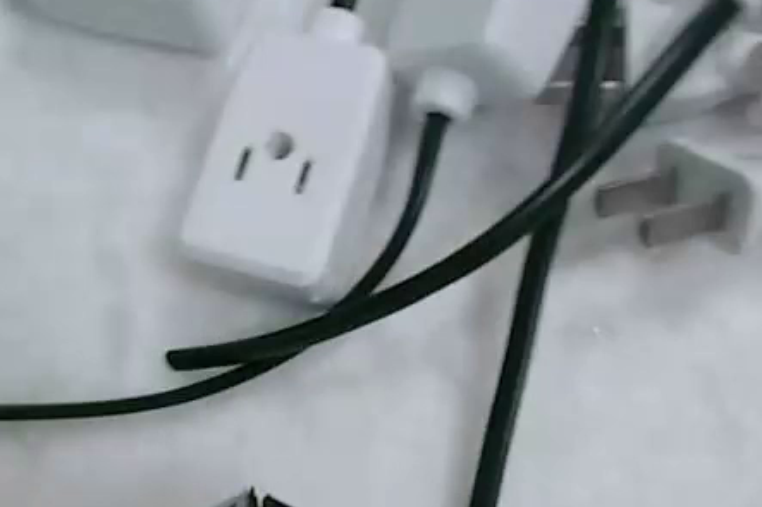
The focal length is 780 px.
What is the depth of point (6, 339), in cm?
14.9
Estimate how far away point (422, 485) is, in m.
0.130
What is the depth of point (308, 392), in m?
0.136
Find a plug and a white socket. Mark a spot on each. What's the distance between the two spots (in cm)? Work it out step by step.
Plug: at (716, 193), depth ≈ 11.6 cm
White socket: at (288, 167), depth ≈ 12.5 cm
Offset across the image ≈ 6.4 cm
Depth offset = 12.5 - 11.6 = 0.9 cm
Total distance = √(offset across the image² + depth offset²) = √(6.4² + 0.9²) = 6.5 cm
